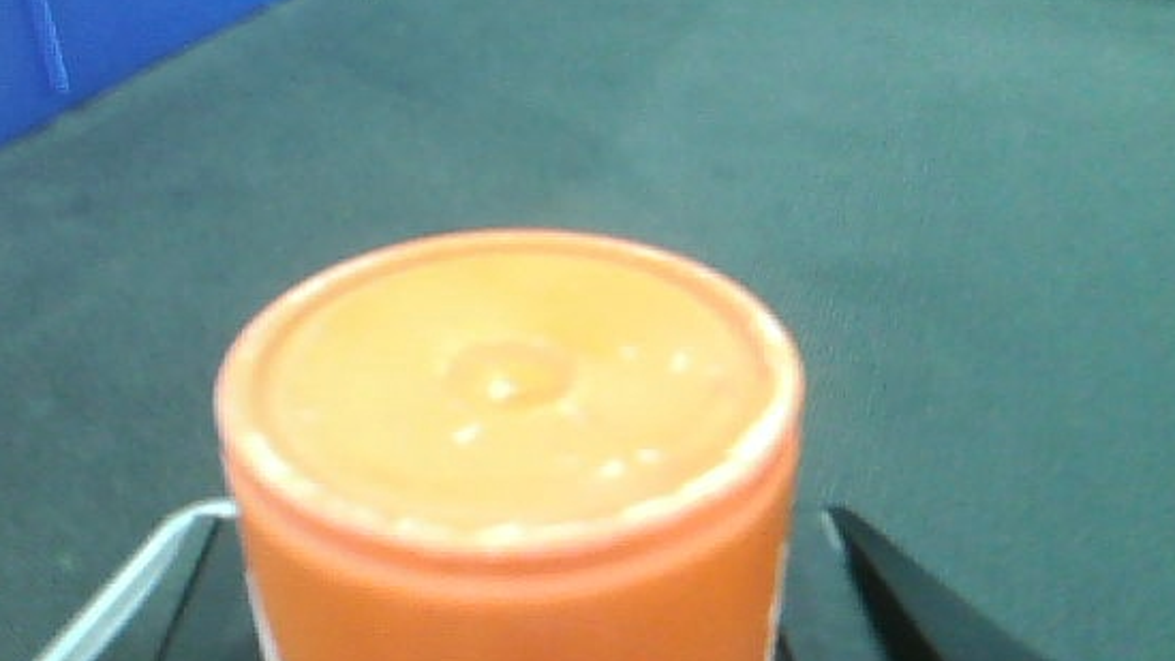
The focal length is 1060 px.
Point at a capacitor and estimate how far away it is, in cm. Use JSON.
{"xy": [512, 525], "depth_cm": 6.4}
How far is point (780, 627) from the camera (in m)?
0.086
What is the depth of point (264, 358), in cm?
7.9
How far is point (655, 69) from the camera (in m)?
0.600
